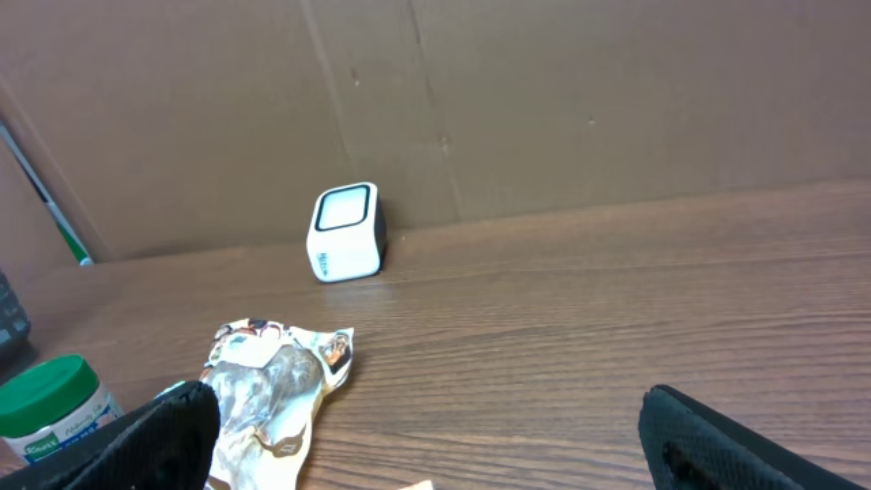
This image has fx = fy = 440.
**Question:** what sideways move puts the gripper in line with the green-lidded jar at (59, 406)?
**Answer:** Left: 28.1 cm.

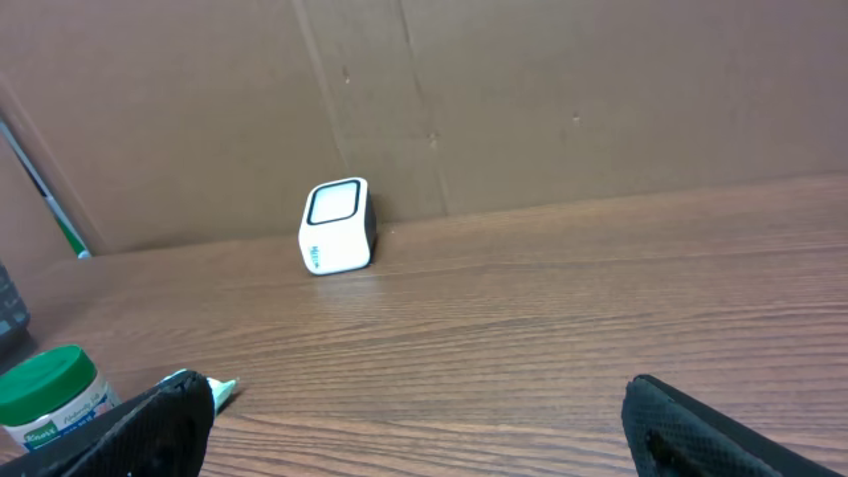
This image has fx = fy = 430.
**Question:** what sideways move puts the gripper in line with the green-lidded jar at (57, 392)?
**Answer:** Left: 28.2 cm.

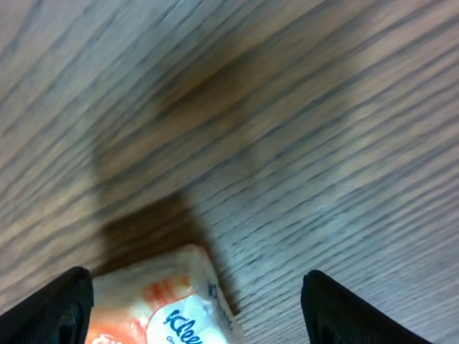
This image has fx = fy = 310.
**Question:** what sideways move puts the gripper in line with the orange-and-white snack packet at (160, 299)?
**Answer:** Left: 1.4 cm.

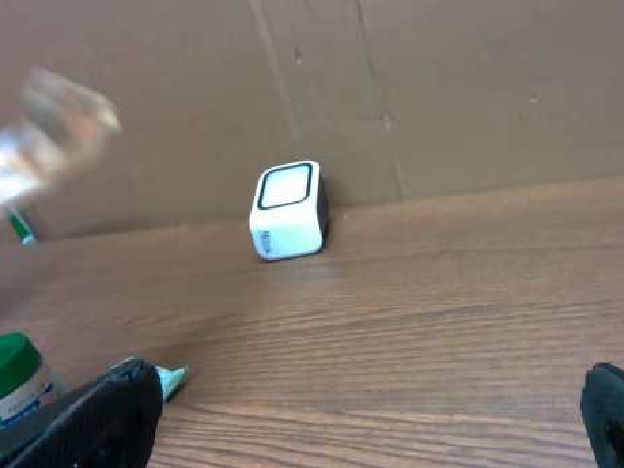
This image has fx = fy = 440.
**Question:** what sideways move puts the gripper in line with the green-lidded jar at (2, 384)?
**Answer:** Left: 28.2 cm.

